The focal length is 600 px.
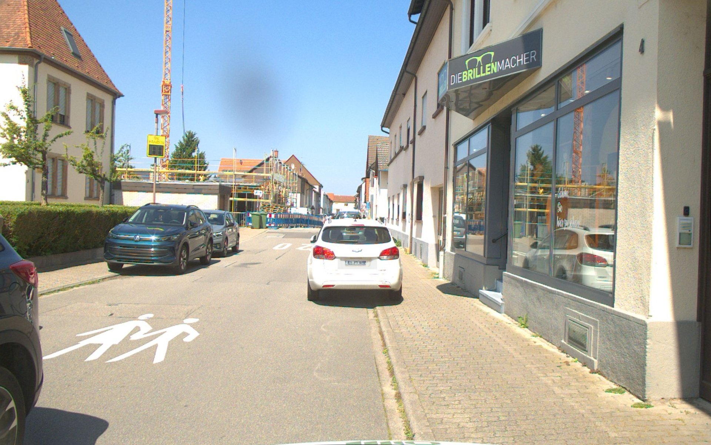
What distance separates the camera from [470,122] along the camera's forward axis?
509 inches

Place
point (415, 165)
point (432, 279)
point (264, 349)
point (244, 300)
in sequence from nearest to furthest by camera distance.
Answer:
point (264, 349)
point (244, 300)
point (432, 279)
point (415, 165)

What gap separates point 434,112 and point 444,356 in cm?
1276

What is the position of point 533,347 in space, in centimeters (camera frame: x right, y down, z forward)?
(202, 144, 704)

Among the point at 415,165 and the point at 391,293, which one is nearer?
the point at 391,293

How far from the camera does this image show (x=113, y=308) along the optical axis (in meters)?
9.41

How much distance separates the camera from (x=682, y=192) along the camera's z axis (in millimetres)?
5000

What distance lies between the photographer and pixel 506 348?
7.10 m

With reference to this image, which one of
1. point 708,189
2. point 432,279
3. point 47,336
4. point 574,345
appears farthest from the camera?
point 432,279

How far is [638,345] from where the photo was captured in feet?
17.1

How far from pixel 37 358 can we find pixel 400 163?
91.5 feet

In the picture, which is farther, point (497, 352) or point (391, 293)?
point (391, 293)

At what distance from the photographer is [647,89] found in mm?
5219

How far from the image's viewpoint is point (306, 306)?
10449mm

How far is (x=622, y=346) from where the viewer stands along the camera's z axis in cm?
554

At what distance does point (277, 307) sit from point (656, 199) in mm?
6728

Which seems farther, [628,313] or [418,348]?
[418,348]

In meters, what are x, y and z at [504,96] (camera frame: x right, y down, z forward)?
(2.42, -1.96, 10.08)

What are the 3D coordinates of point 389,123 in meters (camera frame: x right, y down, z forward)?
(1.80, -5.86, 38.65)

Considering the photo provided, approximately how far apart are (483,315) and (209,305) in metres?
4.60

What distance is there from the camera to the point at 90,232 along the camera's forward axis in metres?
16.4

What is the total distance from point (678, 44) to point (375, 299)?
295 inches

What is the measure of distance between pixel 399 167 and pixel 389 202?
881 cm
